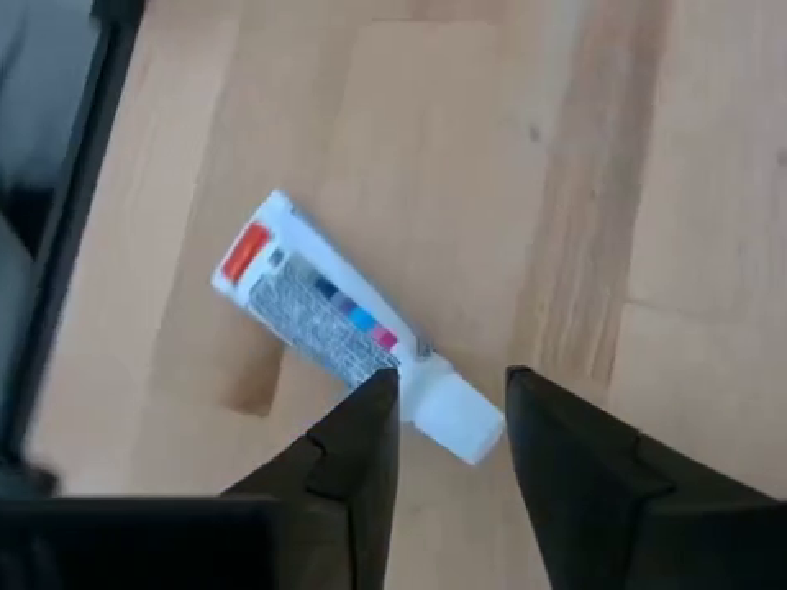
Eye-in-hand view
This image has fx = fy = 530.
The white cap width? [cm] Round it. 2 cm.
Depth reading at the white cap? [cm] Round it. 13 cm.
